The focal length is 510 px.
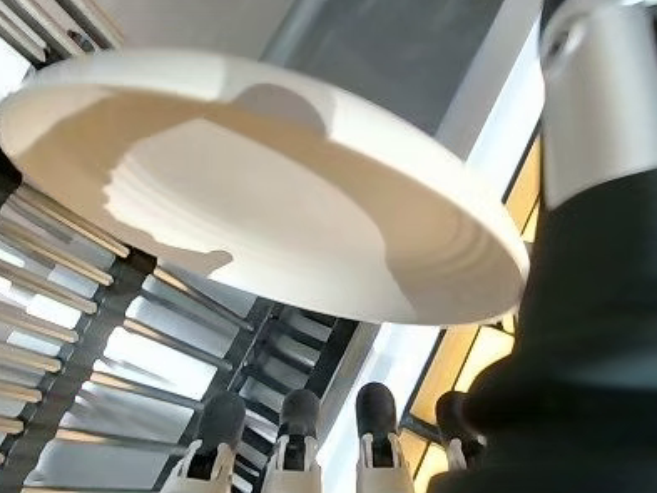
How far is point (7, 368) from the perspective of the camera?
23.7 centimetres

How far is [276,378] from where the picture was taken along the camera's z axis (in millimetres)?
334

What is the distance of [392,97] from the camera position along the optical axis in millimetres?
432

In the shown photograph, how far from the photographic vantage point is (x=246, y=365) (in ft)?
1.126

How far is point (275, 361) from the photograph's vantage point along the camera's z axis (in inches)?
13.36

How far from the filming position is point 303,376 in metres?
0.330

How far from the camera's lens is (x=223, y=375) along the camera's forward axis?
1.120 feet
